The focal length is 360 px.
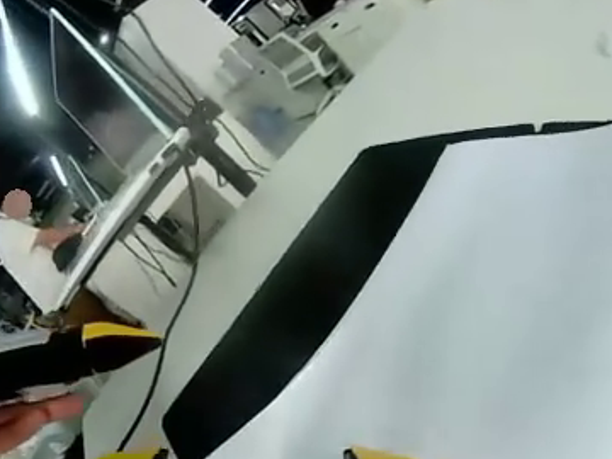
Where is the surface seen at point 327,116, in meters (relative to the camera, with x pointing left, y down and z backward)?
(-0.036, -0.172, -0.526)

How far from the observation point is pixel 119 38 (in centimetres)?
368.7

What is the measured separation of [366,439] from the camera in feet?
0.420

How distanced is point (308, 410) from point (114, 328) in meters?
0.121

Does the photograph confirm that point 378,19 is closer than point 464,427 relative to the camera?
No

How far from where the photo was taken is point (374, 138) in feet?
1.159

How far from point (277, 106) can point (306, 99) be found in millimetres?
440

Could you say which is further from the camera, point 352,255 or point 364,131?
point 364,131

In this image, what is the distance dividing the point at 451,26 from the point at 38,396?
2.262 ft

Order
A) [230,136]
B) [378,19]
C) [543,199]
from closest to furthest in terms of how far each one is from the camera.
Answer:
[543,199]
[230,136]
[378,19]

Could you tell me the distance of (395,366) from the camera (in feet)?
0.488

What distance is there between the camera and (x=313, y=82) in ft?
9.838

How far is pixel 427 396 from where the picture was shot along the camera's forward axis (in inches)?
4.95

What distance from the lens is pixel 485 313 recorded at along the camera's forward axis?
137mm

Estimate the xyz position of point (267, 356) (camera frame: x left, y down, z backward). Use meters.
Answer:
(0.023, 0.079, -0.214)

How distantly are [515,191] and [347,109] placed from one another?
1.145 ft

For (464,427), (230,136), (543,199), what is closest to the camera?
(464,427)

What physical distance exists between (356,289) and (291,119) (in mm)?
3625

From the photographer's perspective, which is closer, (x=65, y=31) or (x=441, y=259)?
(x=441, y=259)

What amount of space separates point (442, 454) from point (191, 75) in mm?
4325

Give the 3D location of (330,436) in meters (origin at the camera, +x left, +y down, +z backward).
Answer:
(-0.014, 0.090, -0.139)

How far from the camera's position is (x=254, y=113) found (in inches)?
152.15

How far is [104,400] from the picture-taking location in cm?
33.6
